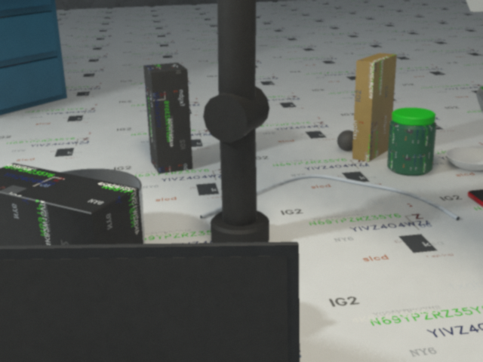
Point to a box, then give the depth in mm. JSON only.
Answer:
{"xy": [373, 105], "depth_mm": 1173}

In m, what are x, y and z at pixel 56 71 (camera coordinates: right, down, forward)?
(-0.498, -0.295, 1.696)

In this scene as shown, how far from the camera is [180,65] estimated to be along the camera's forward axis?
115.3 centimetres

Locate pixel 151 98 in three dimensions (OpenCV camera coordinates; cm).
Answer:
(-16.2, -14.9, 113.7)

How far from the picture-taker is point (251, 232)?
86.2 centimetres

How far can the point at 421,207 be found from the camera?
100.5 centimetres

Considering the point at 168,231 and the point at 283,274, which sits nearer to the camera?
the point at 283,274

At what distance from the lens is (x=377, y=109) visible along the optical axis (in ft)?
3.912

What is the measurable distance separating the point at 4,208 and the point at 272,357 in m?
0.262

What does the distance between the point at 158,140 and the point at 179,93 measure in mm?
96

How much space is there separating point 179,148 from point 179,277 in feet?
2.364

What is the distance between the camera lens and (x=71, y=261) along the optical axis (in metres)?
0.466

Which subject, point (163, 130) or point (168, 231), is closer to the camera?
point (168, 231)

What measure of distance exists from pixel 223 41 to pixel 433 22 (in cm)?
253.1

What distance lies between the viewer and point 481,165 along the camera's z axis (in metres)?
1.125

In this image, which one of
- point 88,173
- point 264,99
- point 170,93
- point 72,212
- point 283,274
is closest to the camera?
point 283,274

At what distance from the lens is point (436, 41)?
251.2 centimetres

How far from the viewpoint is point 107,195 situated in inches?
20.78
